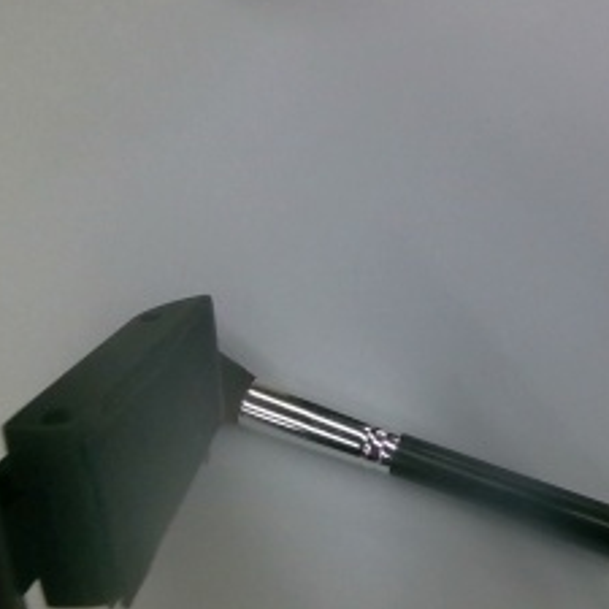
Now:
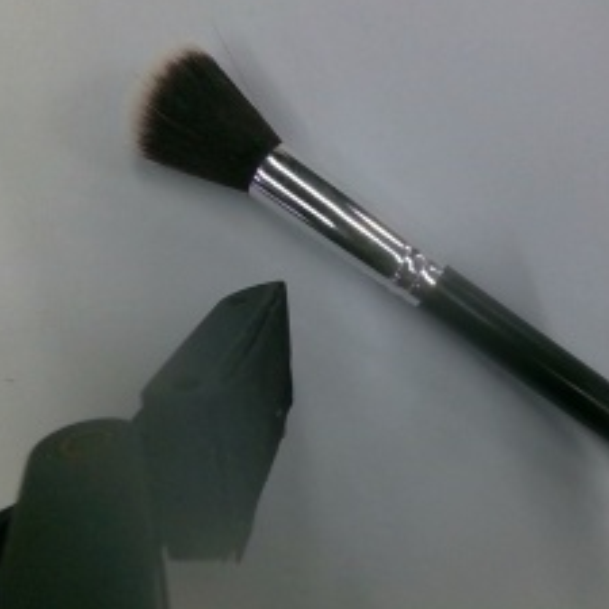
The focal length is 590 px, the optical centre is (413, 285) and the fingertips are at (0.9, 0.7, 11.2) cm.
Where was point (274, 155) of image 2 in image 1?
[253, 388]
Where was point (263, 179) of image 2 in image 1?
[247, 408]
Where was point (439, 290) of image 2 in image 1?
[401, 452]
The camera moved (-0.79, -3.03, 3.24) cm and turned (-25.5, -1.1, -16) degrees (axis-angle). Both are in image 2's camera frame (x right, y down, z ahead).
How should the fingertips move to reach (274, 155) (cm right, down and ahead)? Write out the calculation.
Same point in image 1: (253, 388)
Lens distortion: small
Without the rotation = (253, 388) rotated by (25.5, 1.1, 16) degrees = (274, 75)
Parallax in y = 75 - 155 = -80 px
Pixels from centre = 75 - 285 = -210 px
Depth = (focal length × move down - pixels from centre × move ahead) / parallax = (590 × (-3.03) - (-210) × 3.24) / (-80) = (-1787.7 - (-680.4)) / (-80) = -1107.3 / (-80) = 13.8 cm
Right of the camera = (x - centre x) × depth / focal length = (274 - 413) × 13.8 / 590 = -3.3 cm
Down from the camera = (y - centre y) × depth / focal length = (155 - 285) × 13.8 / 590 = -3.0 cm
From the fingertips = (right, down, depth) - fingertips = (-3.3, -3.0, 13.8) - (0.9, 0.7, 11.2) = (-4.2, -3.7, 2.6) cm
Between the fingers? no
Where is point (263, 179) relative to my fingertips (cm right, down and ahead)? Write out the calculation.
Same point in image 1: (247, 408)
Lens distortion: small
Without the rotation = (247, 408) rotated by (25.5, 1.1, 16) degrees = (265, 94)
Parallax in y = 94 - 179 = -85 px
Pixels from centre = 94 - 285 = -191 px
Depth = (focal length × move down - pixels from centre × move ahead) / parallax = (590 × (-3.03) - (-191) × 3.24) / (-85) = (-1787.7 - (-618.84)) / (-85) = -1168.86 / (-85) = 13.8 cm
Right of the camera = (x - centre x) × depth / focal length = (263 - 413) × 13.8 / 590 = -3.5 cm
Down from the camera = (y - centre y) × depth / focal length = (179 - 285) × 13.8 / 590 = -2.5 cm
From the fingertips = (right, down, depth) - fingertips = (-3.5, -2.5, 13.8) - (0.9, 0.7, 11.2) = (-4.4, -3.2, 2.6) cm
Between the fingers? no
